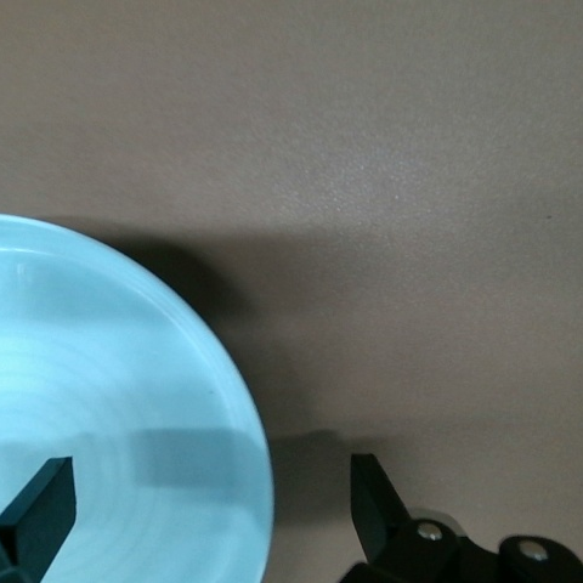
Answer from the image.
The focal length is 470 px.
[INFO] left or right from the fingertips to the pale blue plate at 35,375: left
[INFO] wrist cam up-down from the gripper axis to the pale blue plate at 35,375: up by 0.032 m
